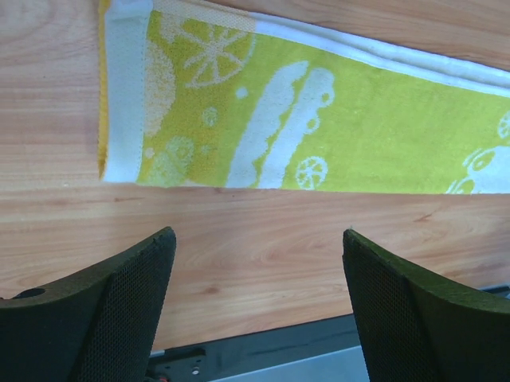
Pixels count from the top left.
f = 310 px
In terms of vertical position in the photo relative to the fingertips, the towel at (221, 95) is further up.
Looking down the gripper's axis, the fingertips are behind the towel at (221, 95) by 10.0 centimeters.
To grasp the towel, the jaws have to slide left.
